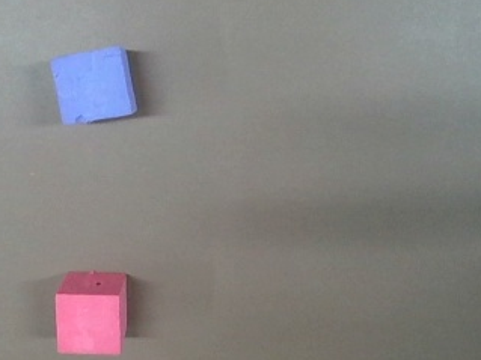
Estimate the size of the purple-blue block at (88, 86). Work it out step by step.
Physical size ≈ 6.4 cm
Opposite edges: (57, 92), (130, 79)
Apparent size = √((130 - 57)² + (92 - 79)²) = 74 px
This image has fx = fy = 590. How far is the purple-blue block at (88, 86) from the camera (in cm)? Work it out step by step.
Depth = focal length · physical size / apparent size = 590 · 6.4 / 74 = 51.0 cm
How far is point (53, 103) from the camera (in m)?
0.56
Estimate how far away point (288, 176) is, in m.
0.57
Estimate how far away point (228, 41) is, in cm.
54.6
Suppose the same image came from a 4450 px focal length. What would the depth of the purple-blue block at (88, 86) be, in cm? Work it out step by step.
Depth = focal length · physical size / apparent size = 4450 · 6.4 / 74 = 384.9 cm
